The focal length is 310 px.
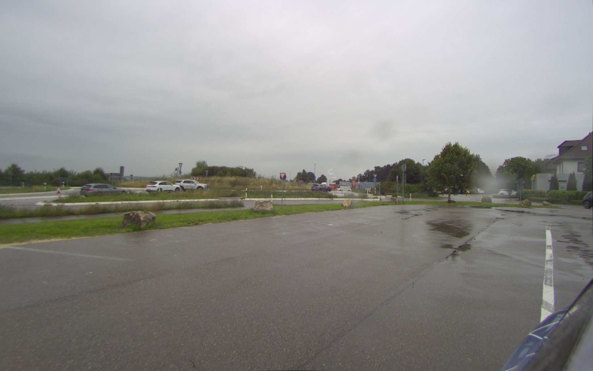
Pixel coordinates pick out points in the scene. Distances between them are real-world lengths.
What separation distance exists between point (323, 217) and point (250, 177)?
5517 cm

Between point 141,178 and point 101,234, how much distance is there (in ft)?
204

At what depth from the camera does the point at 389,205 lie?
18.7m

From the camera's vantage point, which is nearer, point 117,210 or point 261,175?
point 117,210

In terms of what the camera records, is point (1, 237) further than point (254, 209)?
No

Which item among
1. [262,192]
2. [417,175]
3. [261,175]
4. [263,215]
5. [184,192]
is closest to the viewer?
[263,215]

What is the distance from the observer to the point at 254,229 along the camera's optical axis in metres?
8.67

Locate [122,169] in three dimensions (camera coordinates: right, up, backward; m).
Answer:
(-22.94, 1.61, -41.35)

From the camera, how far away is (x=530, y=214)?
14908 mm

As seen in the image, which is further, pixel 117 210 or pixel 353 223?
pixel 117 210

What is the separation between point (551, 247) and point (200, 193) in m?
35.0

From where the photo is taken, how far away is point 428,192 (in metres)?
53.7

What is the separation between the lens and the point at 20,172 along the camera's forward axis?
237ft

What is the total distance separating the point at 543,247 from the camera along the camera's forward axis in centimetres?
709

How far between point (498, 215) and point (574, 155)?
171 ft

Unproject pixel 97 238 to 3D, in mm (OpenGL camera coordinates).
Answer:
(-4395, -1222, -6893)

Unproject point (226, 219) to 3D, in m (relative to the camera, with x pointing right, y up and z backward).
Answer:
(-2.29, -1.24, -10.59)

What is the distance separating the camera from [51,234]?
716 centimetres

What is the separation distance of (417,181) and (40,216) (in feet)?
184

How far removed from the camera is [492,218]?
508 inches

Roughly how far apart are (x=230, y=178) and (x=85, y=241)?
55.9m

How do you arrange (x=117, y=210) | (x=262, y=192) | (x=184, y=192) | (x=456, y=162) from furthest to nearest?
(x=262, y=192)
(x=184, y=192)
(x=456, y=162)
(x=117, y=210)

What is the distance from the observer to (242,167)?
241 ft
